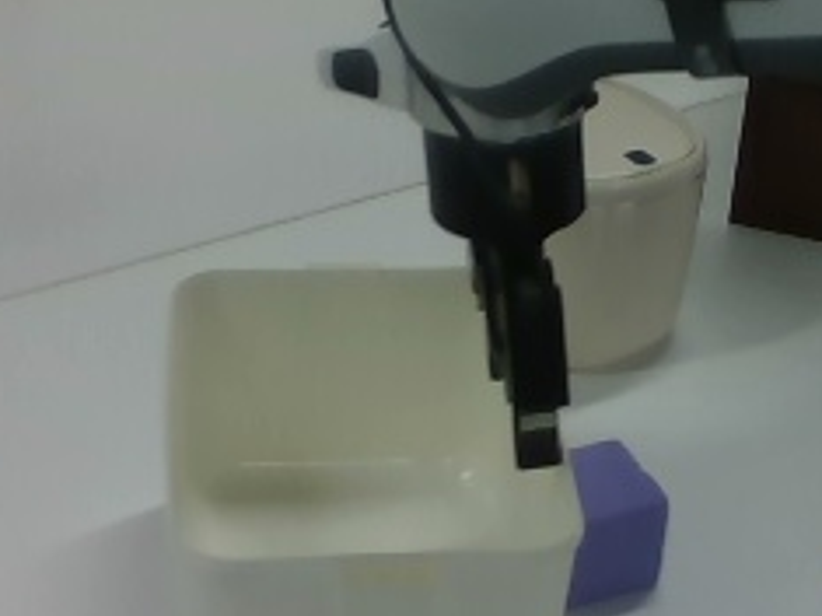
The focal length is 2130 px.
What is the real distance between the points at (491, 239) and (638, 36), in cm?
22.8
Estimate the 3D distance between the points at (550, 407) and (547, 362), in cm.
2.3
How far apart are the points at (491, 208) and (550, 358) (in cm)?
7.3
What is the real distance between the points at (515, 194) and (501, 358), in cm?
8.1
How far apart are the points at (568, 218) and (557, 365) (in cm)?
6.9
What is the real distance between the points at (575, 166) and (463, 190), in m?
0.053
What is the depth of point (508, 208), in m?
0.964
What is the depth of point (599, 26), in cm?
76.8
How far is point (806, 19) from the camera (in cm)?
72.6
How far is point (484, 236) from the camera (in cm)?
97.2
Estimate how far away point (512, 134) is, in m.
0.954
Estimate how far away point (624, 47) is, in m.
0.767
